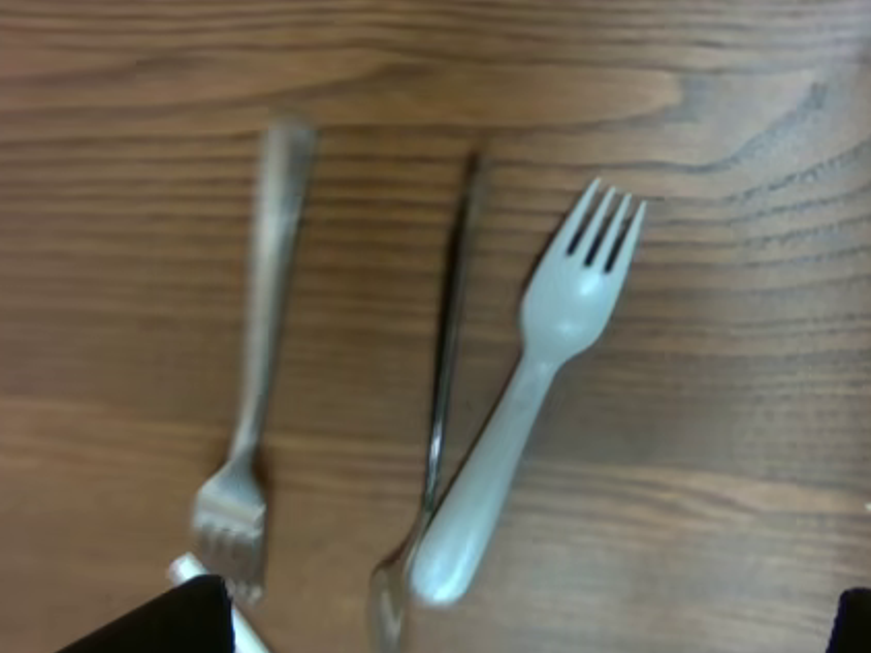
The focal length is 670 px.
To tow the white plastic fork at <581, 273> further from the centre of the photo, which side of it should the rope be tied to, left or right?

right

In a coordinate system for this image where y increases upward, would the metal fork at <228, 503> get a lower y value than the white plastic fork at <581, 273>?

yes

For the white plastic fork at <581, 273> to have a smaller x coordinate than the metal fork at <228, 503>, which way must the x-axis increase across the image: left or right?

left

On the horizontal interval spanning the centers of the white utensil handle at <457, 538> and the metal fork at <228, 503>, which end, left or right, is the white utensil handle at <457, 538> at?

right

